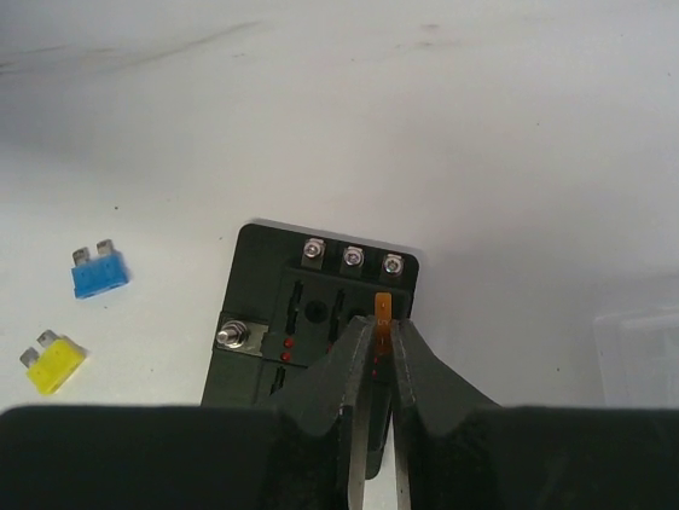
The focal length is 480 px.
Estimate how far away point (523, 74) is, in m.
0.191
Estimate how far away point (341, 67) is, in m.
0.191
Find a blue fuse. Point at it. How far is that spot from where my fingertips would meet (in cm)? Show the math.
Where the fingertips would meet: pixel (371, 328), depth ≈ 14.9 cm
Blue fuse: pixel (98, 274), depth ≈ 18.2 cm
Forward = object depth − fingertip depth = 18.2 − 14.9 = 3.3 cm
Right of the fingertips ≈ -10.7 cm
Down from the fingertips ≈ -1.7 cm
Distance = √(forward² + right² + down²) = √(3.3² + (-10.7)² + (-1.7)²) = 11.3 cm
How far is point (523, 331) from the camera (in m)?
0.183
